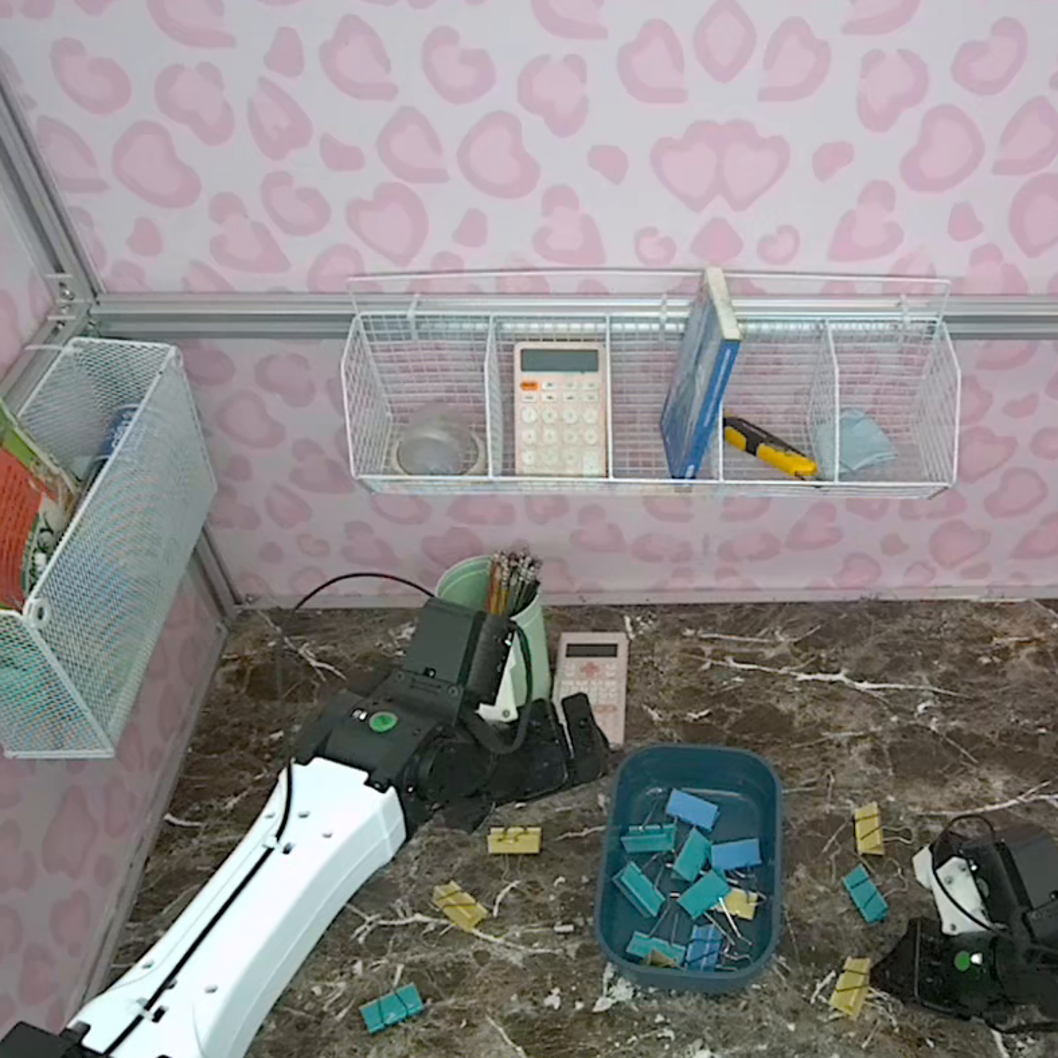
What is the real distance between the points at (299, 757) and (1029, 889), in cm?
49.2
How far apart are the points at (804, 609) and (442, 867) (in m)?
0.528
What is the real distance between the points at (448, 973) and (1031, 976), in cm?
51.9
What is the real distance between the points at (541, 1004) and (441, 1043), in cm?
9.2
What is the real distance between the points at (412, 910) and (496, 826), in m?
0.117
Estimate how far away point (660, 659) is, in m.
1.173
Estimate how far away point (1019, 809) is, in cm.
104.3
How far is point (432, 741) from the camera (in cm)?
57.2
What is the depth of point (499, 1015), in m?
0.906
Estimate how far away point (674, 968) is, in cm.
89.2
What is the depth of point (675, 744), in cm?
110.0
